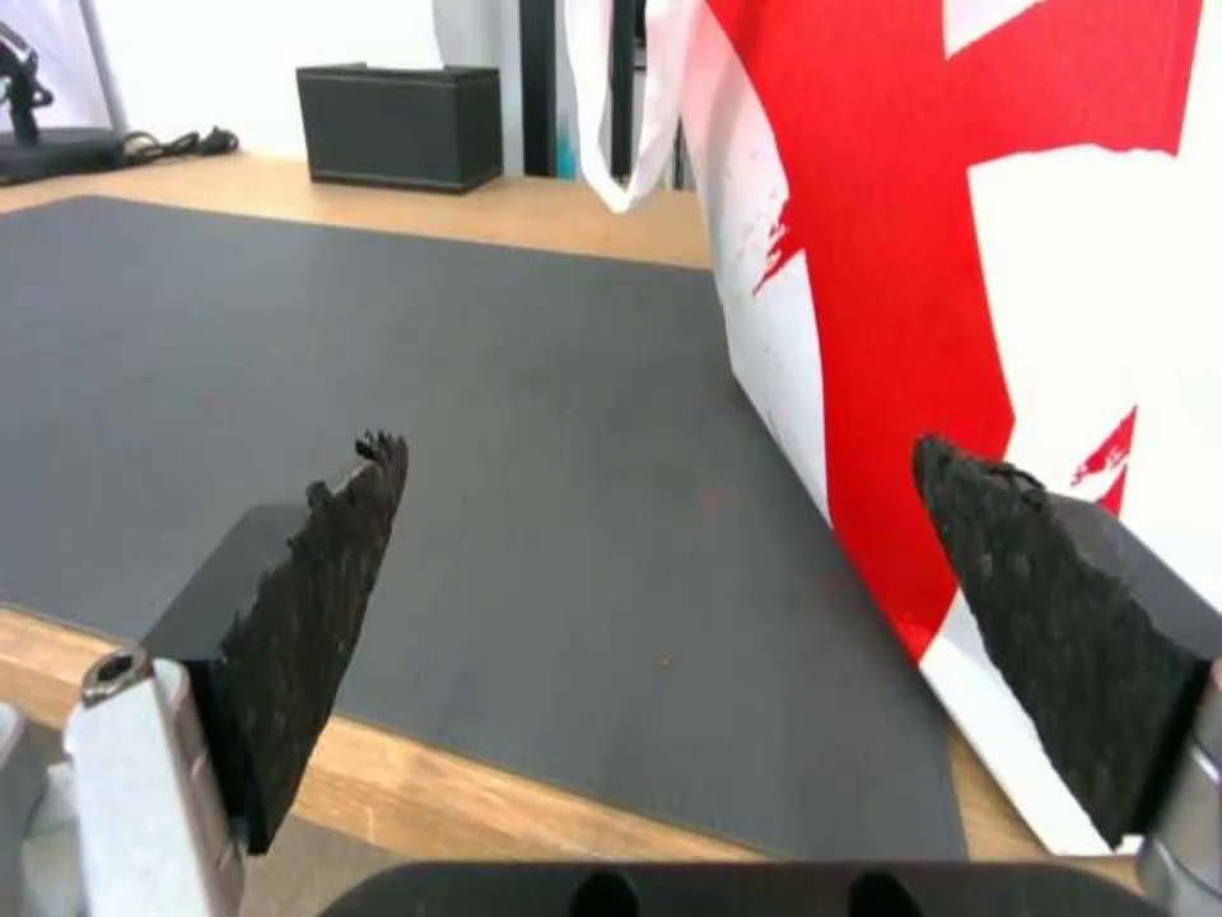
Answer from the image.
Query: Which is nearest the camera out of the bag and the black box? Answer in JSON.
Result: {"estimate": "bag"}
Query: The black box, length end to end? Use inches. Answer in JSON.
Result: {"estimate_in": 9}
